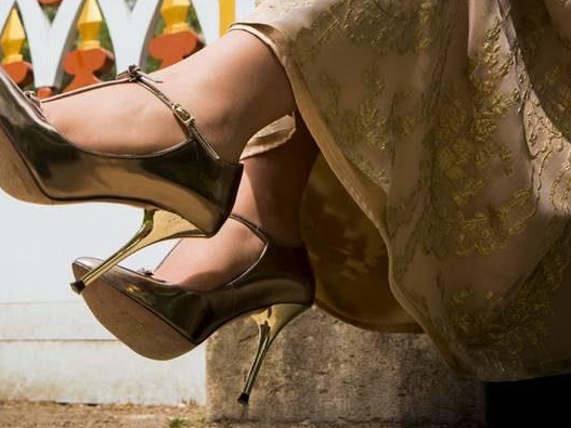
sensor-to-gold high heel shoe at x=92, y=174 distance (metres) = 1.0
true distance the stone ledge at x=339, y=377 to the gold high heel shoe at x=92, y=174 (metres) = 0.7
